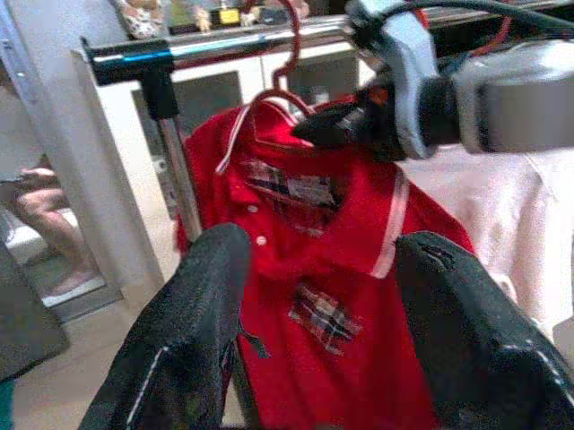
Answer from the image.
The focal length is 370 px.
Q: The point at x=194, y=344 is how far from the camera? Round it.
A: About 6 cm.
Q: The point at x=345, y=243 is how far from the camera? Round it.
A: About 33 cm.
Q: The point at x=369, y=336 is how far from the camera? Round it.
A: About 39 cm.
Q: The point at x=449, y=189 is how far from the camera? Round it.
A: About 45 cm.
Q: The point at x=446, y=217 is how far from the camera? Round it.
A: About 30 cm.
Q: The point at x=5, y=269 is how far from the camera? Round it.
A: About 91 cm.
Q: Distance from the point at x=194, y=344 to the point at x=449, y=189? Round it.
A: About 44 cm.
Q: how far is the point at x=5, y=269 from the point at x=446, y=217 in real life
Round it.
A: About 104 cm.
